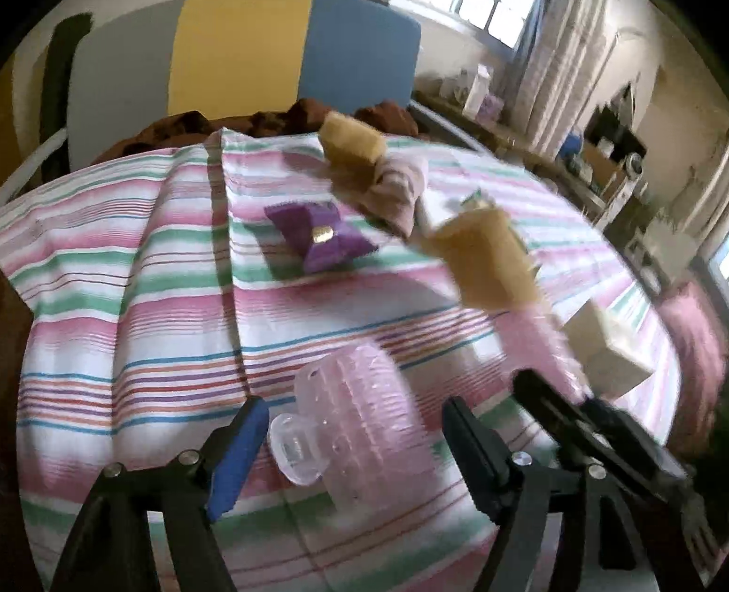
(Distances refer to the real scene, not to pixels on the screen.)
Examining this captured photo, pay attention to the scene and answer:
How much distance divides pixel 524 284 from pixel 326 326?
0.109 m

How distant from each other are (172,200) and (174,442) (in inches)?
7.63

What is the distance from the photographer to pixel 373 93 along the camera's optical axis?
74.9 cm

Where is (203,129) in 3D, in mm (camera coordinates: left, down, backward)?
(309, -337, -433)

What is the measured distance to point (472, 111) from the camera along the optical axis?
3.197 ft

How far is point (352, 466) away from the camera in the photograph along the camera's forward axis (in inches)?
3.46

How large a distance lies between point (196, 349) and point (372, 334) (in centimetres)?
9.8

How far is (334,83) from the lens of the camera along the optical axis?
27.02 inches

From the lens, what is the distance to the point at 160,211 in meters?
0.186

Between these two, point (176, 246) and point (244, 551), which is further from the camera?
point (176, 246)

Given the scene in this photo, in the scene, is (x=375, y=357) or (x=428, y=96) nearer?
(x=375, y=357)

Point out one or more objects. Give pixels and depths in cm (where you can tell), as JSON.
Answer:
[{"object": "striped tablecloth", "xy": [126, 298], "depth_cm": 13.5}, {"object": "bottle", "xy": [535, 341], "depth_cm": 13.4}, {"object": "clear pink plastic cup", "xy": [361, 416]}, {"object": "purple packet", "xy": [321, 237], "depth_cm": 17.1}]

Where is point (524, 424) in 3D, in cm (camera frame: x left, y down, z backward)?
(-10.3, 7.9, -15.0)

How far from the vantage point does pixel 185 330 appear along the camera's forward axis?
0.428 ft

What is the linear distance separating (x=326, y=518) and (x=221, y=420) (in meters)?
0.063

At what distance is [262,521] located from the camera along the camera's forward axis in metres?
0.084

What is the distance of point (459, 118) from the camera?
2.907 feet

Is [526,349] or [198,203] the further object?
[198,203]
